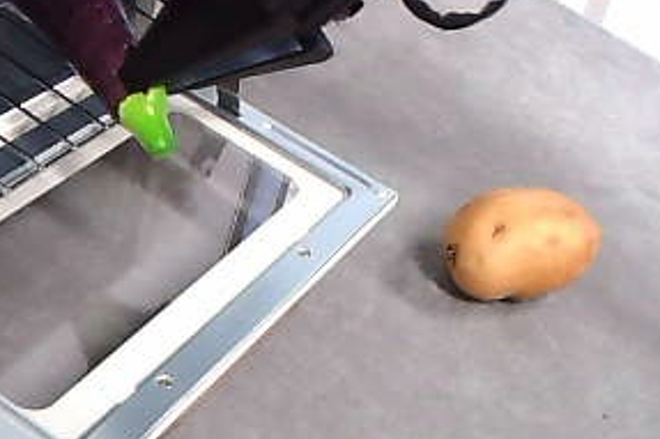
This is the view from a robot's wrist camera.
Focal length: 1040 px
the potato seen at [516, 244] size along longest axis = 8.7 centimetres.
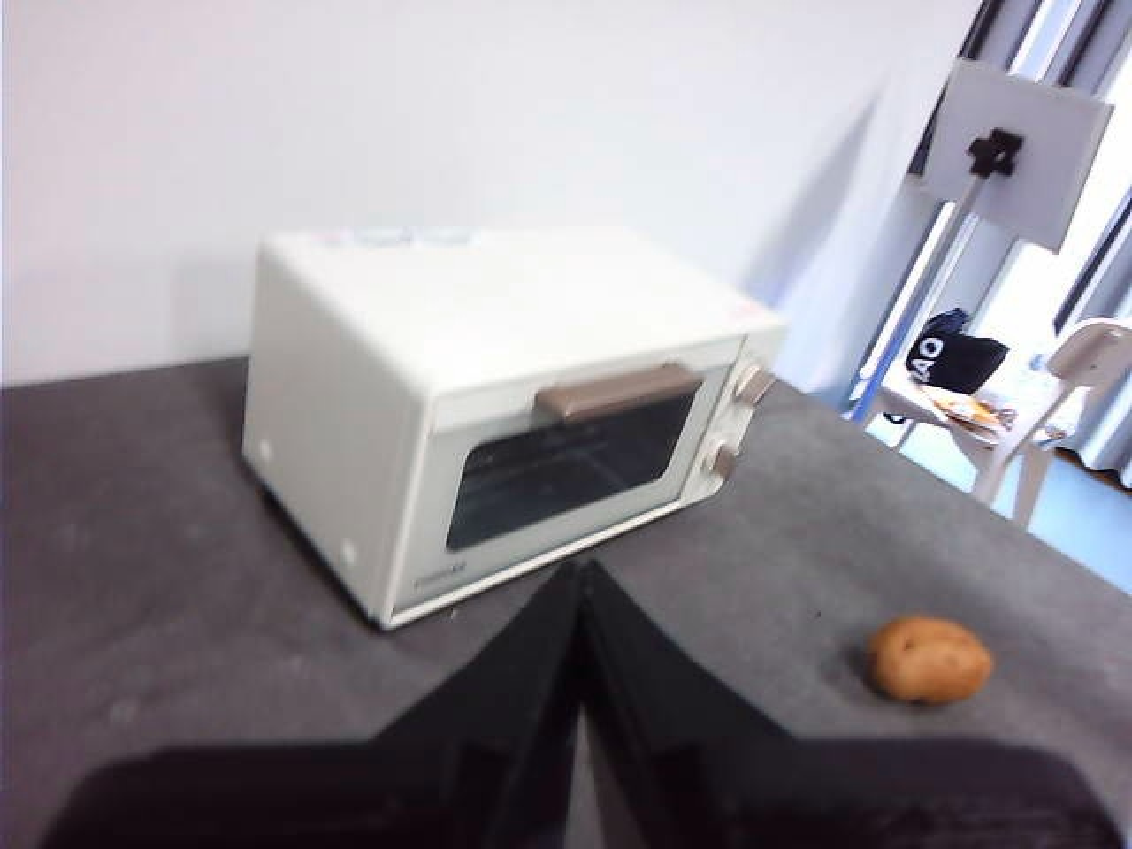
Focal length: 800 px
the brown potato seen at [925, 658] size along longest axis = 9.0 centimetres.
